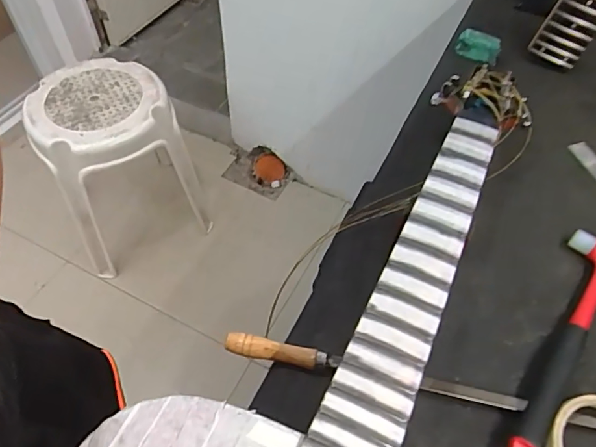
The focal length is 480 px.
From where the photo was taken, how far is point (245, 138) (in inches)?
60.85

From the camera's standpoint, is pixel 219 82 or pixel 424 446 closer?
pixel 424 446

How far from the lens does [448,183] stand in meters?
0.430

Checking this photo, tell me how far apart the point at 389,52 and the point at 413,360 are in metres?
0.902

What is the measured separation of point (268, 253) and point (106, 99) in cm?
60.5

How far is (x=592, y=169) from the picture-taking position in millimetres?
574

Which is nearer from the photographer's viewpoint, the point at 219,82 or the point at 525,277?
the point at 525,277

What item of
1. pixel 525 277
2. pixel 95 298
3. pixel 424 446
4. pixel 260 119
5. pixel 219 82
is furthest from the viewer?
pixel 219 82

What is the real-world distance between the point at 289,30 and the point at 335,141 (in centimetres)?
34.8

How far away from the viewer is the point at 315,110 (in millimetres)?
1369

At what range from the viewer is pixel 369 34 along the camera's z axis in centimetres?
106.5

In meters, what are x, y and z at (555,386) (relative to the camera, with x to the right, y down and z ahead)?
(0.225, 0.142, 0.418)

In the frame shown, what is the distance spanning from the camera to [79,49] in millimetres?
1725

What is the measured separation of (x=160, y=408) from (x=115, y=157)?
874 mm

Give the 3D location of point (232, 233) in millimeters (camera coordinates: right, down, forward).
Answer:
(-202, 31, 1480)

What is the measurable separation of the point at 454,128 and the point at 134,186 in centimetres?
120.4

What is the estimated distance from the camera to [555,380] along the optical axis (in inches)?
16.54

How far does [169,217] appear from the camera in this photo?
5.007ft

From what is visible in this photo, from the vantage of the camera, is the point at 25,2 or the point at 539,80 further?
the point at 25,2

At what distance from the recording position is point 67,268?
4.466ft

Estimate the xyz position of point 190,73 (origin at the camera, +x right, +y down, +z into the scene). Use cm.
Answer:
(-38.5, -53.6, 171.5)

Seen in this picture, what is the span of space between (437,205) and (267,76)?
1.047 metres

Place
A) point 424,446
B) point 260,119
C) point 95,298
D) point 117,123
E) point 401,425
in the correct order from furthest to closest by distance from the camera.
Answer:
point 260,119 → point 95,298 → point 117,123 → point 424,446 → point 401,425
